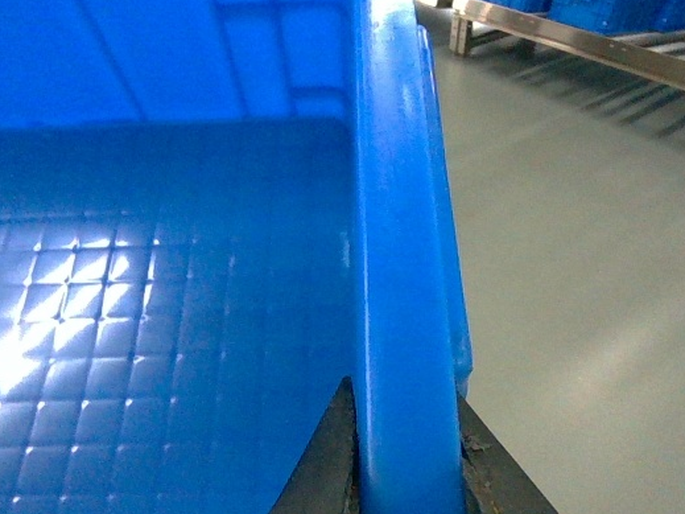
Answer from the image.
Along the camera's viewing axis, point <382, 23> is 0.140 meters out.
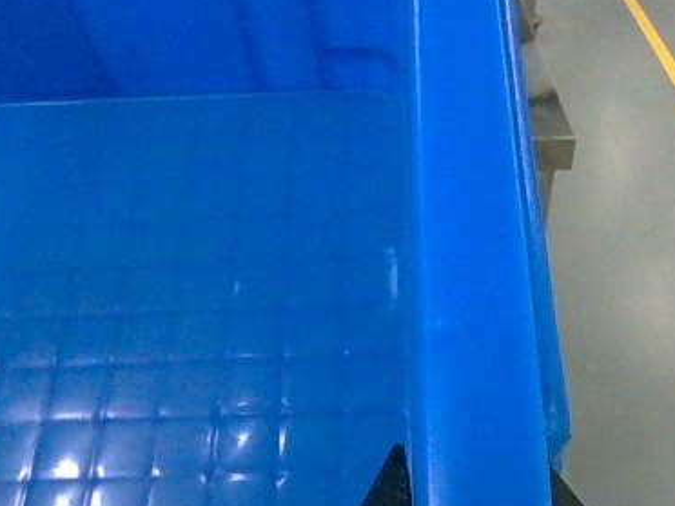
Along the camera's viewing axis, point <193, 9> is 0.272 meters out.
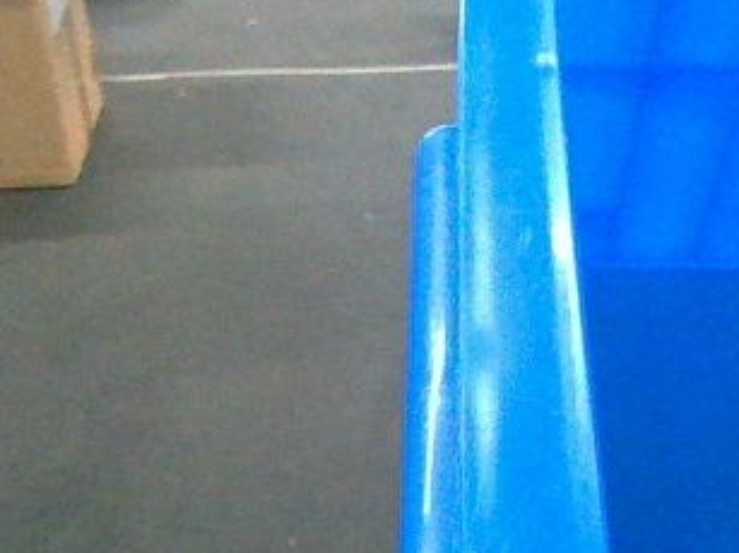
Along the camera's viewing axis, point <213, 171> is 1.065 meters out.
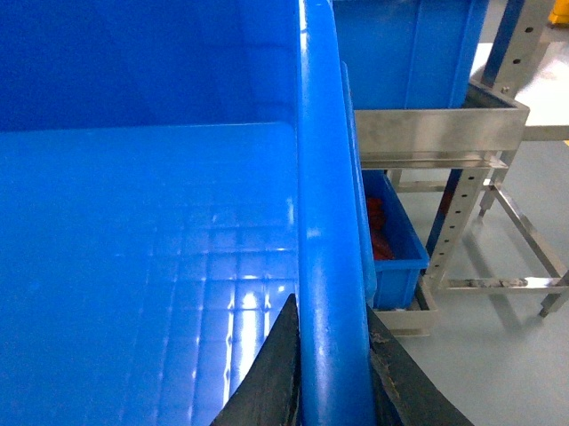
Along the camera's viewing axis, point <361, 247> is 0.093 meters out.
